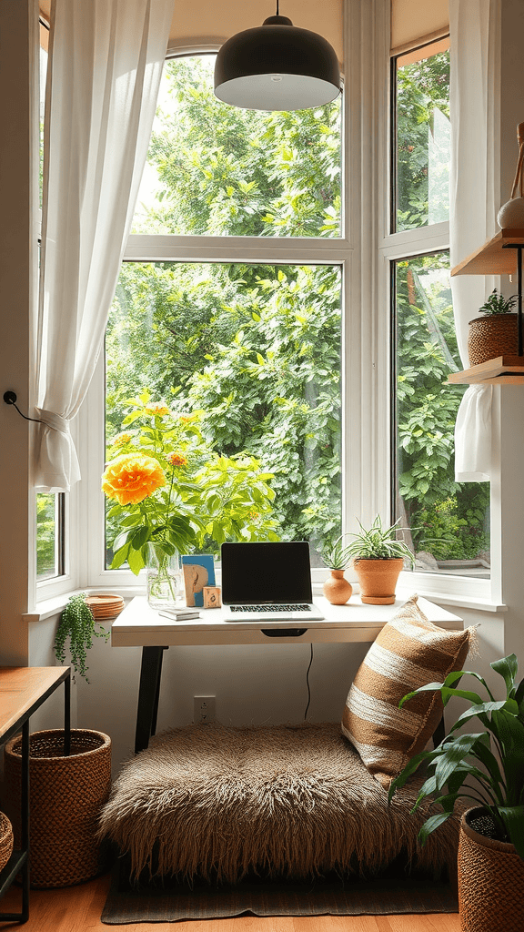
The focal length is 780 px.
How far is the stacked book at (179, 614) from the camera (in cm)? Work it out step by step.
Edges: (158, 613), (200, 613)
Real size ≈ 14.0 cm
Size in the image = 200 − 158 = 42 px
Distance = focal length × real size ÷ size in the image = 780 × 14.0 ÷ 42 = 260.0 cm
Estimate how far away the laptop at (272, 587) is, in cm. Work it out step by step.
Edges: (221, 582), (311, 582)
Real size ≈ 33.2 cm
Size in the image = 311 − 221 = 90 px
Distance = focal length × real size ÷ size in the image = 780 × 33.2 ÷ 90 = 287.7 cm
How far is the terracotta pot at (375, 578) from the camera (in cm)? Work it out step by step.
Edges: (353, 566), (403, 566)
Real size ≈ 18.5 cm
Size in the image = 403 − 353 = 50 px
Distance = focal length × real size ÷ size in the image = 780 × 18.5 ÷ 50 = 288.6 cm
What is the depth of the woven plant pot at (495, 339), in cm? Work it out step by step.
Edges: (483, 315), (483, 362)
Real size ≈ 13.6 cm
Size in the image = 362 − 315 = 47 px
Distance = focal length × real size ÷ size in the image = 780 × 13.6 ÷ 47 = 225.7 cm
